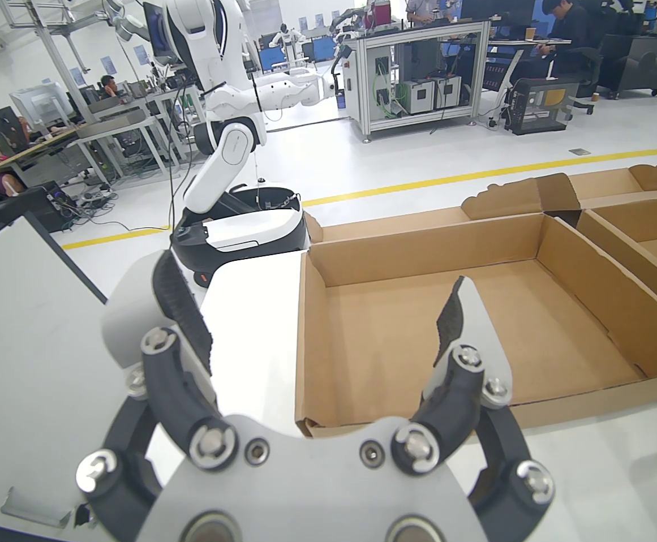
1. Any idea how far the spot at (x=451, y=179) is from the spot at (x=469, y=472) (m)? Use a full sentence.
A straight line from the spot at (x=451, y=179) to the spot at (x=469, y=472) would be 2.21 m long.
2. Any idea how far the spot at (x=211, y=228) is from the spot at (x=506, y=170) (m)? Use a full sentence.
A straight line from the spot at (x=211, y=228) to the spot at (x=506, y=170) would be 2.18 m long.
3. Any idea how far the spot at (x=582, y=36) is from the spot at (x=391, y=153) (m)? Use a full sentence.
A straight line from the spot at (x=582, y=36) to the spot at (x=391, y=153) would be 2.08 m long.
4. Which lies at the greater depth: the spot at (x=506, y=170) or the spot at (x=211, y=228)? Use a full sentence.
In this photo, of the spot at (x=506, y=170) and the spot at (x=211, y=228), the more distant one is the spot at (x=506, y=170).
